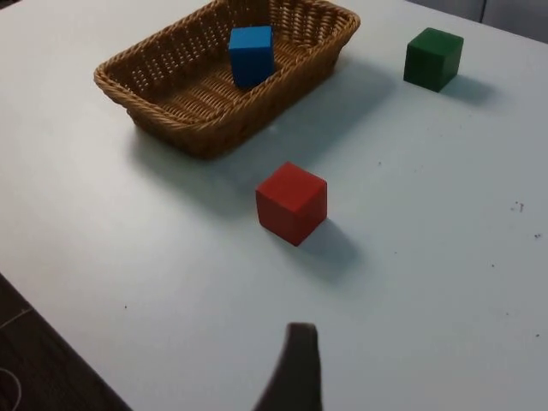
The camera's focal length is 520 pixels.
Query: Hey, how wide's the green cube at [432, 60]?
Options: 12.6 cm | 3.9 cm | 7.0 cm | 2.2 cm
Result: 7.0 cm
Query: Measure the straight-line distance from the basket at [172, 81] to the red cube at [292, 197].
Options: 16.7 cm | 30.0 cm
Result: 30.0 cm
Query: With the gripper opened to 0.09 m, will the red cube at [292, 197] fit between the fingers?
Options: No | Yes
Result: Yes
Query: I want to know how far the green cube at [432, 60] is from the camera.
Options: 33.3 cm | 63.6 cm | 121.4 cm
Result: 63.6 cm
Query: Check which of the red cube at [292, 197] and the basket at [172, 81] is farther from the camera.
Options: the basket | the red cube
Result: the basket
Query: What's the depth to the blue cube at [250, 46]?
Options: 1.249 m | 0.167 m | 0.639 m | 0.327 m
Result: 0.639 m
